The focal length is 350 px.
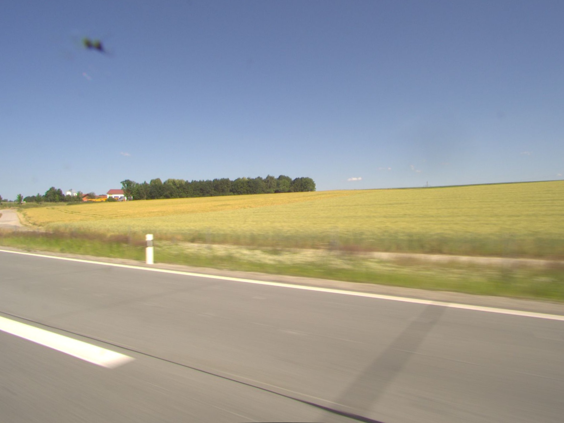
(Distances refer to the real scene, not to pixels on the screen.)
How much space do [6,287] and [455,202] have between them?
6056 cm

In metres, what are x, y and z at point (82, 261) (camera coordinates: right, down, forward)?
(-7.50, 1.81, 12.95)

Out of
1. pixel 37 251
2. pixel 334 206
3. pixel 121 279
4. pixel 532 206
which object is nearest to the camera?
pixel 121 279

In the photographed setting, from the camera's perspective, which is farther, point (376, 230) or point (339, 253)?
point (376, 230)

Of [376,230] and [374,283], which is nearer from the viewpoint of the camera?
[374,283]

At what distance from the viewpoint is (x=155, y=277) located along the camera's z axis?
9.22 m

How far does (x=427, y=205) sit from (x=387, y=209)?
24.1ft

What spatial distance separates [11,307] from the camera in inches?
240

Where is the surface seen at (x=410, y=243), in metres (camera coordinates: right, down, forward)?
(8.35, 2.03, 22.50)

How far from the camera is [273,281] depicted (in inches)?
342

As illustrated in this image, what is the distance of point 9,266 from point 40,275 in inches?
119

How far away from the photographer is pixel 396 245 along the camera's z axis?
74.7 feet

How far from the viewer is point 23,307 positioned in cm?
607

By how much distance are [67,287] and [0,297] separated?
1.29 m

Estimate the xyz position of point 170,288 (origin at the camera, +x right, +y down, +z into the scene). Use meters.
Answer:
(-2.54, 1.68, 7.84)

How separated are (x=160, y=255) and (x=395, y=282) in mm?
10045

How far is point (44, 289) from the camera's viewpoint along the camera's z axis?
7.68 meters

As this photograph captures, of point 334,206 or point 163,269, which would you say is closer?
point 163,269

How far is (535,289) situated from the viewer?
7.70m

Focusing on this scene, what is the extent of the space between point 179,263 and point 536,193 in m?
76.0

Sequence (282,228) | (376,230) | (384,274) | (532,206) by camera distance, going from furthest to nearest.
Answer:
(532,206) → (282,228) → (376,230) → (384,274)

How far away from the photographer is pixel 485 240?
1994 centimetres

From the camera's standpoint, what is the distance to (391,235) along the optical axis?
23.4 metres
